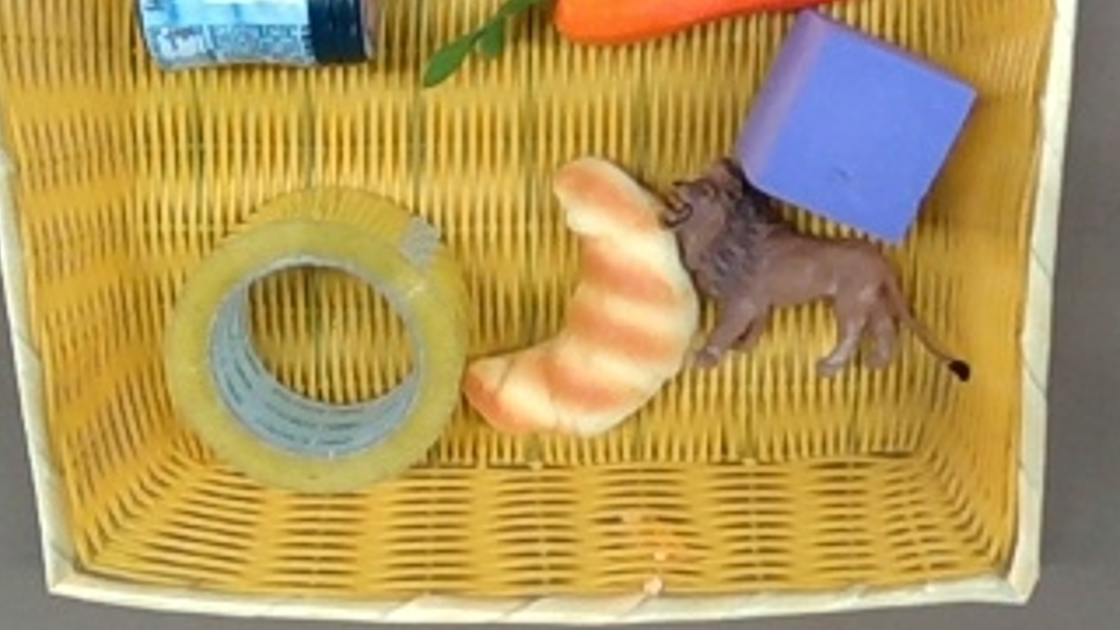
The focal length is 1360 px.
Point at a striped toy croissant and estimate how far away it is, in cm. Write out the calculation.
Position in the image: (582, 379)
Edge pixels: (547, 427), (651, 198)
Span in pixels = √((651 − 547)² + (427 − 198)²) = 252 px
Real span ≈ 10.1 cm
Depth = focal length × real span / span in pixels = 1360 × 10.1 / 252 = 54.5 cm
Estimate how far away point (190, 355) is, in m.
0.511
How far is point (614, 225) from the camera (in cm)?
52.8
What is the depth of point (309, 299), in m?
0.563
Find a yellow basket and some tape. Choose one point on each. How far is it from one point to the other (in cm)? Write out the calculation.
Yellow basket: pixel (768, 491), depth ≈ 56.3 cm
Tape: pixel (285, 439), depth ≈ 53.2 cm
Offset in the image plane ≈ 19.5 cm
Depth offset = 56.3 − 53.2 = 3.1 cm
Total distance = √(offset in the image plane² + depth offset²) = √(19.5² + 3.1²) = 19.7 cm
